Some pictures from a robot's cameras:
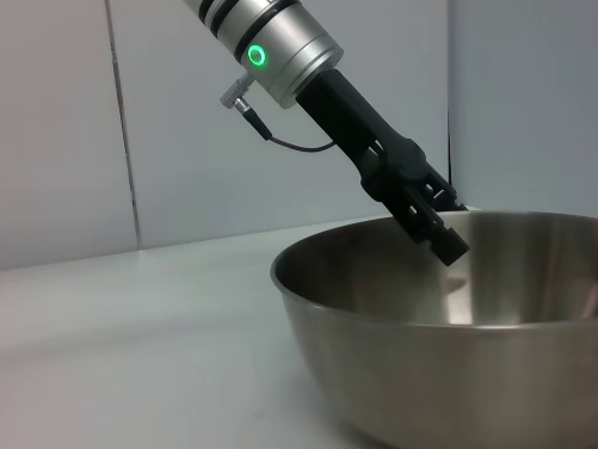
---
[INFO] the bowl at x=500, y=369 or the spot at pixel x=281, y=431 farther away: The spot at pixel x=281, y=431.
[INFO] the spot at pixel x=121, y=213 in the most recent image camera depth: 32.9 in.
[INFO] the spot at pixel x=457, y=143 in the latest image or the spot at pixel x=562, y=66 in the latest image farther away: The spot at pixel x=457, y=143 in the latest image.
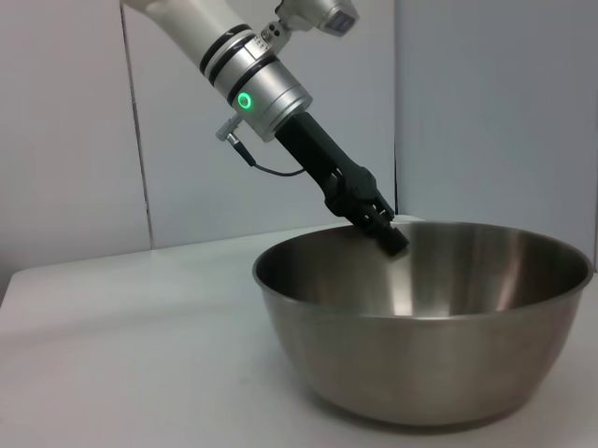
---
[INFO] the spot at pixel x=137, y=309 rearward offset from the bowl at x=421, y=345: 11.2 in.
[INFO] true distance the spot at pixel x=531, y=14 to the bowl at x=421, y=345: 19.1 in.
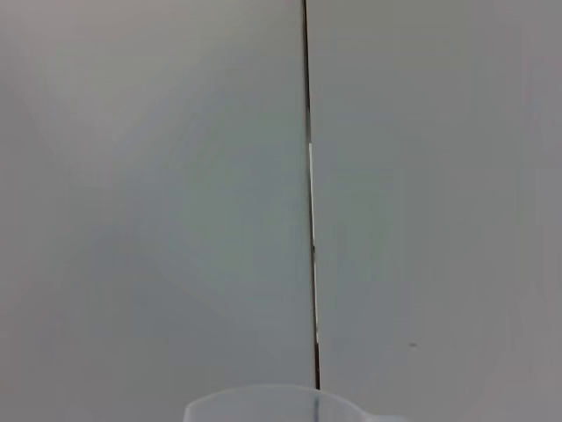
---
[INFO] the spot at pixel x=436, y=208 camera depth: 16.8 in.
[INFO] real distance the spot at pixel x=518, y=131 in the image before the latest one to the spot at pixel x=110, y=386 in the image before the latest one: 21.4 in.
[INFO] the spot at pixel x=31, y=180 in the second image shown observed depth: 30.0 in.
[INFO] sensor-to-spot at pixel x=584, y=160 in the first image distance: 28.9 in.
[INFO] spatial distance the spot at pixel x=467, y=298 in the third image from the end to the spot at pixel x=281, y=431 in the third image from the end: 6.7 in.
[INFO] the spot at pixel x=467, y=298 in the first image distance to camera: 20.1 in.
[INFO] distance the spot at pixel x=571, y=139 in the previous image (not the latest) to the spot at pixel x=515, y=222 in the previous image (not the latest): 5.6 in.
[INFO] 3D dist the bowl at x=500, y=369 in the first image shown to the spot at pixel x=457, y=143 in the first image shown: 25.7 in.
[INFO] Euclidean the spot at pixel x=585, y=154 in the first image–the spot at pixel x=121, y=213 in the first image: 20.1 in.
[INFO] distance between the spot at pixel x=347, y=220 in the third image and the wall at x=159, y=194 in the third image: 6.5 in.
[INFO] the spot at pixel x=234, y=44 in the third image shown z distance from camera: 18.6 in.
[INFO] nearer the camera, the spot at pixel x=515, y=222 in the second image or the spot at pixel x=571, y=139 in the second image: The spot at pixel x=571, y=139 in the second image.
